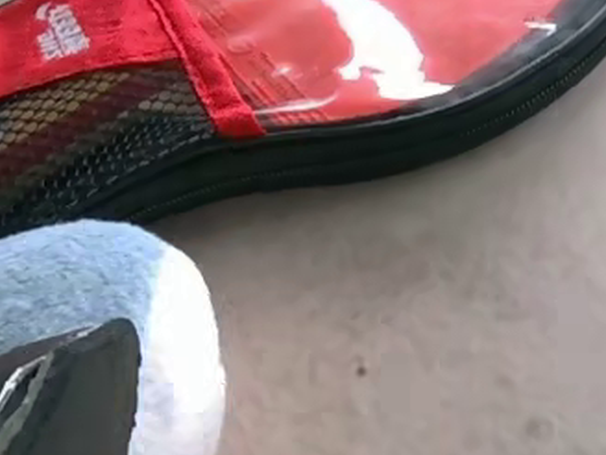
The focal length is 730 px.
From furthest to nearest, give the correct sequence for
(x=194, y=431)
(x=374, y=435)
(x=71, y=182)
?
(x=71, y=182) > (x=374, y=435) > (x=194, y=431)

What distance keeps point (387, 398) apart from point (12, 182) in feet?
0.398

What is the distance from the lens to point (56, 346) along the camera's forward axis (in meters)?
0.081

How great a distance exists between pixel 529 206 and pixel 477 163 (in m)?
0.019

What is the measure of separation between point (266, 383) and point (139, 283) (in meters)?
0.055

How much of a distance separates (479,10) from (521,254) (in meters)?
0.078

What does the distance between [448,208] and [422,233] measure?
10 mm

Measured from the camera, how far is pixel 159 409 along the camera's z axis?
0.116 metres

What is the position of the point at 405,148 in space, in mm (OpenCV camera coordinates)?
(28, -21, 197)

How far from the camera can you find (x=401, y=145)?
0.646 feet

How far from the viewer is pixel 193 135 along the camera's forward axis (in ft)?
0.668

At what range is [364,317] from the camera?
179 millimetres

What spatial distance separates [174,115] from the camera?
8.26 inches

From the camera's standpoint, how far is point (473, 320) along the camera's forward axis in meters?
0.173

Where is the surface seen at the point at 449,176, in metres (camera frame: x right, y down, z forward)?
(0.039, -0.013, 0.196)

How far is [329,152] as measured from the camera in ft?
0.651

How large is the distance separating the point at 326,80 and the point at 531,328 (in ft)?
0.293

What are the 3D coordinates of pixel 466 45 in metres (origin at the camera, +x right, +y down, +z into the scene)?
(0.046, -0.051, 0.208)

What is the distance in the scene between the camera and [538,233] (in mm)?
182

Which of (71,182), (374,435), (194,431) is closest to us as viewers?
(194,431)

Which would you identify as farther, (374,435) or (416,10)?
(416,10)

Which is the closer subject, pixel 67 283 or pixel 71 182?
pixel 67 283
